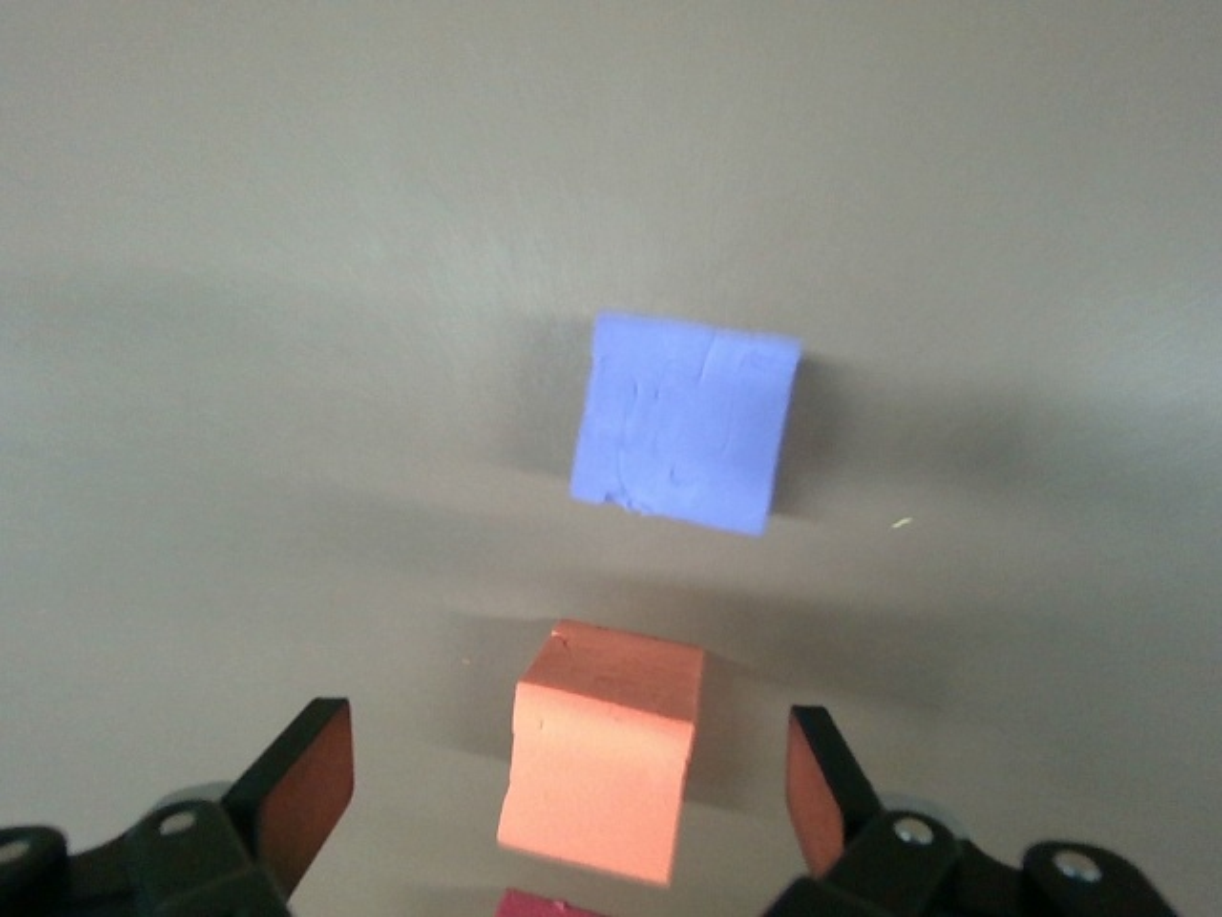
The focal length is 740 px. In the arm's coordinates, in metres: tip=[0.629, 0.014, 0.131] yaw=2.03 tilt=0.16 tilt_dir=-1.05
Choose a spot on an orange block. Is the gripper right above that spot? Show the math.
Orange block: at (608, 698)
Going straight down, the gripper lands at: (643, 590)
Gap right in the image ≈ -0.005 m
Gap up in the image ≈ -0.022 m
Image right, in the arm's axes = (cos(yaw), sin(yaw)) = (cos(2.03), sin(2.03)) = (-0.443, 0.896)
Image up, in the arm's axes = (-sin(yaw), cos(yaw)) = (-0.896, -0.443)
Move = gap right × image right + gap up × image up = -0.005 × (-0.443, 0.896) + (-0.022) × (-0.896, -0.443) = (0.022, 0.005) m
New position = tip + move = (0.629, 0.014) + (0.022, 0.005) = (0.651, 0.019) m
Length of the move = √(0.022² + 0.005²) = 0.023 m
Lined up (within 0.02 m)? 0.023 ≥ 0.02, so no
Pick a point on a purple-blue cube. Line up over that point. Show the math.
Purple-blue cube: at (680, 434)
Going straight down, the gripper lands at: (643, 590)
Gap right in the image ≈ 0.020 m
Gap up in the image ≈ 0.065 m
Image right, in the arm's axes = (cos(yaw), sin(yaw)) = (cos(2.03), sin(2.03)) = (-0.443, 0.896)
Image up, in the arm's axes = (-sin(yaw), cos(yaw)) = (-0.896, -0.443)
Move = gap right × image right + gap up × image up = 0.020 × (-0.443, 0.896) + 0.065 × (-0.896, -0.443) = (-0.067, -0.011) m
New position = tip + move = (0.629, 0.014) + (-0.067, -0.011) = (0.562, 0.003) m
Length of the move = √((-0.067)² + (-0.011)²) = 0.068 m
Lined up before the move (within 0.02 m)? 0.068 ≥ 0.02, so no
